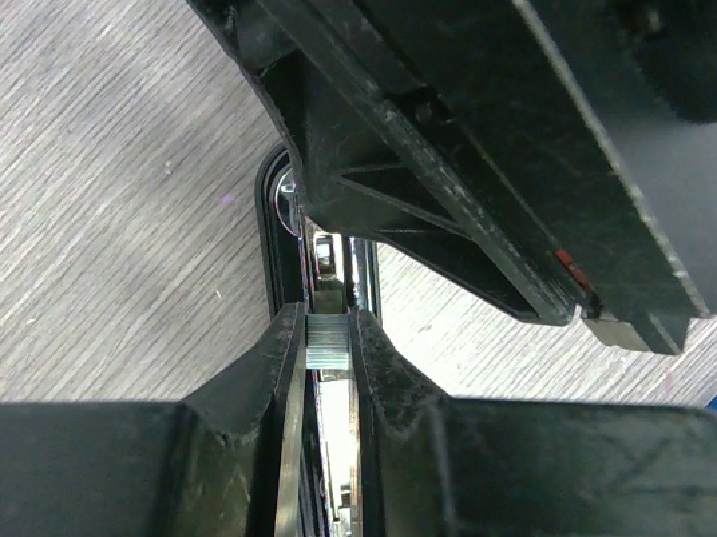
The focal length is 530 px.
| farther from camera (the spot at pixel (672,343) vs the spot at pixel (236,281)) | spot at pixel (236,281) |
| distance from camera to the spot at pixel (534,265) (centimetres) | 8 |
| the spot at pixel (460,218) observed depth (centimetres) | 7 |
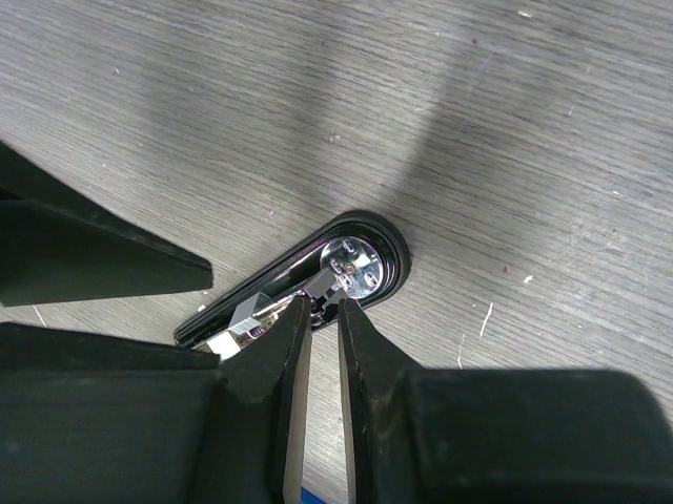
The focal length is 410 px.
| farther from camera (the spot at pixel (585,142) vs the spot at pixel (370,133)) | spot at pixel (370,133) |
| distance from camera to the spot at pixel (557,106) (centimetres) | 13 |
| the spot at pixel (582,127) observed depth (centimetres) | 13 |
